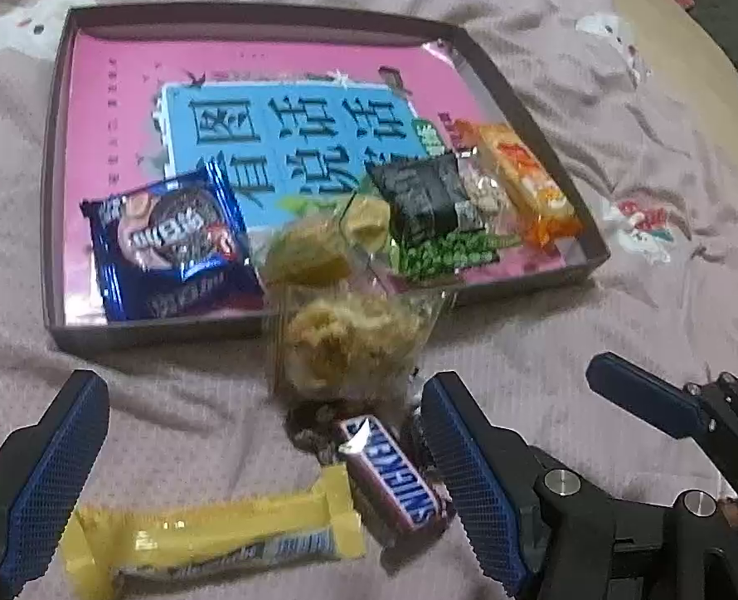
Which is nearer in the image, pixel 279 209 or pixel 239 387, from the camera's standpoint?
pixel 239 387

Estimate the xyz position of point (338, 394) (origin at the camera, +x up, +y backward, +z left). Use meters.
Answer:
(-0.037, -0.196, 0.011)

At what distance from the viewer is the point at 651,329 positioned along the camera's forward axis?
303 mm

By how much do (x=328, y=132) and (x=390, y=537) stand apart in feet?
0.729

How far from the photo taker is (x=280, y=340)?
7.54 inches

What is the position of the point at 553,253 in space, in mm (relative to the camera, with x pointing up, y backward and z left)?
(25, -287, -109)

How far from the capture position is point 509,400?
252 mm

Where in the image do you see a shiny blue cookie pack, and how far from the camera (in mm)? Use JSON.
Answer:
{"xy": [169, 248], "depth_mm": 195}

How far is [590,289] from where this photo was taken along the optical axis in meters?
0.302

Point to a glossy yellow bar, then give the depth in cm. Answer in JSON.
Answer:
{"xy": [211, 543], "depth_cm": 15.2}

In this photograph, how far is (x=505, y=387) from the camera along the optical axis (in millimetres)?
255

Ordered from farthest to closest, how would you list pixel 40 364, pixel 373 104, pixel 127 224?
pixel 373 104 > pixel 127 224 > pixel 40 364

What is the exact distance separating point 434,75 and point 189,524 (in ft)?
1.102

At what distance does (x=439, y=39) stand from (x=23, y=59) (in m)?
0.303

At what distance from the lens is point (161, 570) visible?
14.3cm

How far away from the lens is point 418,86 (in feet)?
1.141

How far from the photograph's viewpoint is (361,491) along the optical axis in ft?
0.651

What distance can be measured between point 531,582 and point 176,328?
0.496ft

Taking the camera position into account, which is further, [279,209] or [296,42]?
[296,42]
